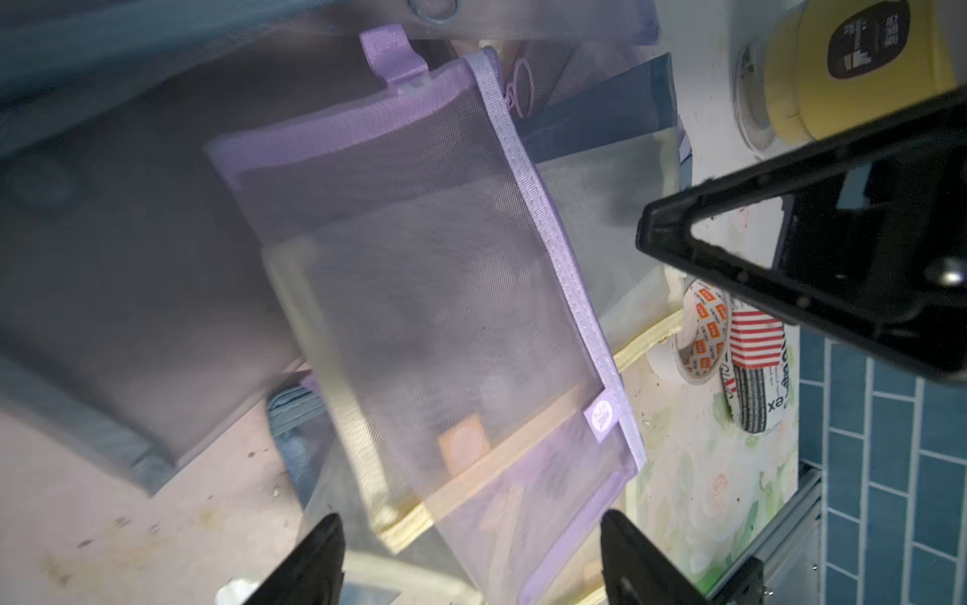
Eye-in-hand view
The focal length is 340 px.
### What move in the plane perpendicular to the gripper's axis makes the tool tip face the purple-trimmed pouch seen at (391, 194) head-on?
left by 3.1 cm, then up by 6.9 cm

### How far are the pincers' tips from the tape roll?
29.3 cm

### Forward distance along the approach axis, fingertips to the purple-trimmed pouch?
6.9 cm

